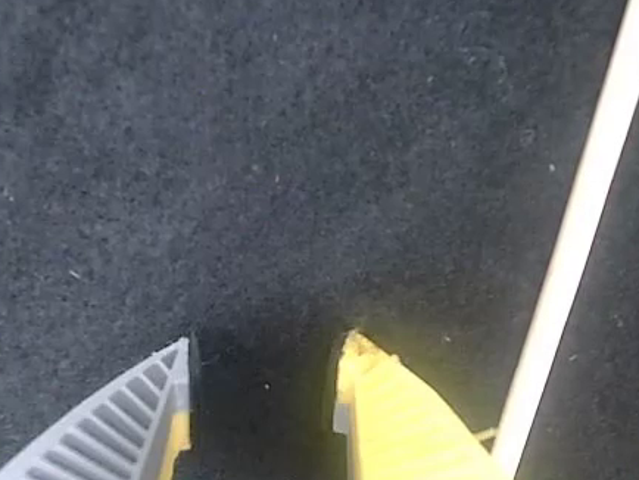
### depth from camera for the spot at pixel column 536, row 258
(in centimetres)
12.8 centimetres

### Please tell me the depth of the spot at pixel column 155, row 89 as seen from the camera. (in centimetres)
11.3 centimetres

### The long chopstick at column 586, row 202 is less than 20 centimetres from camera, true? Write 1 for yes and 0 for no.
1

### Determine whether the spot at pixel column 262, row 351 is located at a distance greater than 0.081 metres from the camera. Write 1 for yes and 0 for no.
1

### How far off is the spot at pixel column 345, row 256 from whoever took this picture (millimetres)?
124 millimetres

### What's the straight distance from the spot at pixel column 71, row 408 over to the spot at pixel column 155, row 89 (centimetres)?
6.2 centimetres

